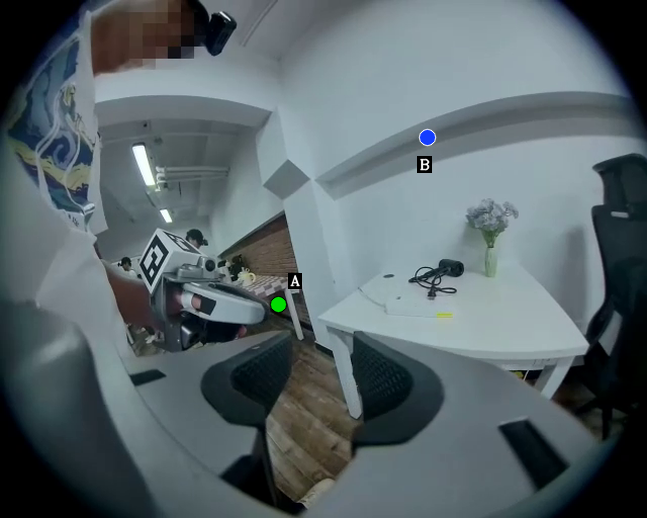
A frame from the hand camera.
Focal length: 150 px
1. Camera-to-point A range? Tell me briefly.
Depth: 235 cm.
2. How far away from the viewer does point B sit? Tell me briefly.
Close to 62 cm.
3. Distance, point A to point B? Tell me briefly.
Approximately 259 cm.
